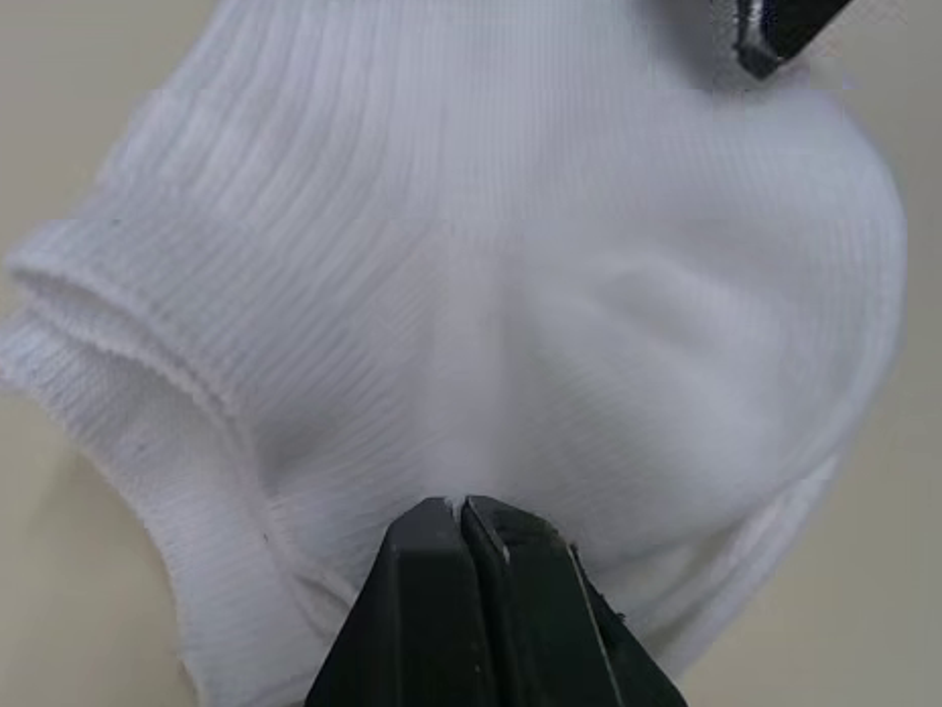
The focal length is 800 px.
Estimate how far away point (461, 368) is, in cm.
9.9
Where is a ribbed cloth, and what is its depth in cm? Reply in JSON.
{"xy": [435, 234], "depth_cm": 10.1}
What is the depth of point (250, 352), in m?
0.091
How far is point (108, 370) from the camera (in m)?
0.089
